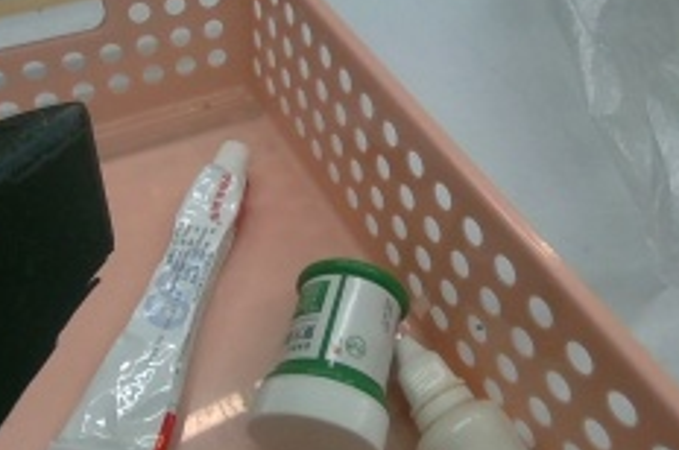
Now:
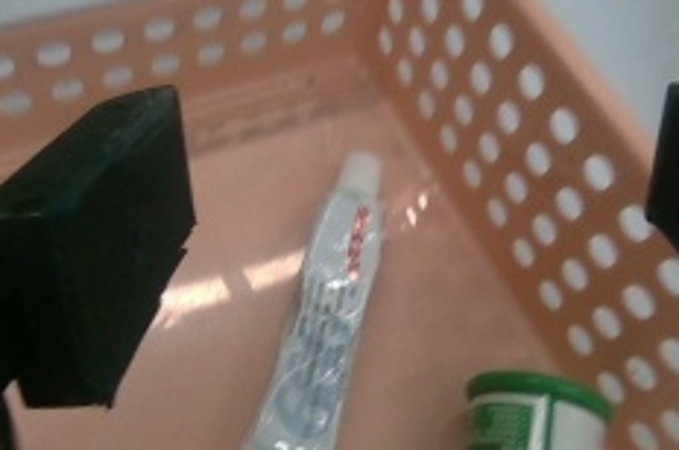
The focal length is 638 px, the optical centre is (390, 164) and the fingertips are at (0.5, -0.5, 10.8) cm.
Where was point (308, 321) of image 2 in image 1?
[176, 252]
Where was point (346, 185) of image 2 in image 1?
[217, 161]
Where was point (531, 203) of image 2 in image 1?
[348, 155]
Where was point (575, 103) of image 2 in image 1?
[370, 89]
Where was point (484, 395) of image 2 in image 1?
[304, 284]
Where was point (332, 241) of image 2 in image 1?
[199, 198]
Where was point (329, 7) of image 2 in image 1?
[210, 44]
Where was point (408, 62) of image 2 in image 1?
[271, 79]
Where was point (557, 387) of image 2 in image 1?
[349, 265]
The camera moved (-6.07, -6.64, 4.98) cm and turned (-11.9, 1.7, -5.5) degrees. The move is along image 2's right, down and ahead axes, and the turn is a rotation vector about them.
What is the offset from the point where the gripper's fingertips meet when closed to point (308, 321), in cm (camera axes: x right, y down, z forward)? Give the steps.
Match in image 1: (176, 252)
Lens distortion: small
With the camera's turn undone = (176, 252) rotated by (11.9, -1.7, 5.5) degrees = (154, 97)
Shift in y = 97 − 321 = -224 px
Pixels from centre = 97 − 164 = -67 px
Depth = (focal length × move down − pixels from centre × move ahead) ÷ shift = (638 × (-6.64) − (-67) × 4.98) ÷ (-224) = (-4236.32 − (-333.66)) ÷ (-224) = -3902.66 ÷ (-224) = 17.4 cm
Right of the camera = (x − centre x) × depth ÷ focal length = (308 − 390) × 17.4 ÷ 638 = -2.2 cm
Down from the camera = (y − centre y) × depth ÷ focal length = (321 − 164) × 17.4 ÷ 638 = 4.3 cm
Offset = (right, down, depth) − fingertips = (-2.2, 4.3, 17.4) − (0.5, -0.5, 10.8) = (-2.7, 4.8, 6.6) cm
Is that point where the fingertips would close? no
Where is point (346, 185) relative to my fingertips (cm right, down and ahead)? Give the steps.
Match in image 1: (217, 161)
Lens distortion: small
With the camera's turn undone = (217, 161) rotated by (11.9, -1.7, 5.5) degrees = (199, 8)
Shift in y = 8 − 185 = -177 px
Pixels from centre = 8 − 164 = -156 px
Depth = (focal length × move down − pixels from centre × move ahead) ÷ shift = (638 × (-6.64) − (-156) × 4.98) ÷ (-177) = (-4236.32 − (-776.88)) ÷ (-177) = -3459.44 ÷ (-177) = 19.5 cm
Right of the camera = (x − centre x) × depth ÷ focal length = (346 − 390) × 19.5 ÷ 638 = -1.3 cm
Down from the camera = (y − centre y) × depth ÷ focal length = (185 − 164) × 19.5 ÷ 638 = 0.6 cm
Offset = (right, down, depth) − fingertips = (-1.3, 0.6, 19.5) − (0.5, -0.5, 10.8) = (-1.8, 1.1, 8.7) cm
Is that point where the fingertips would close? no
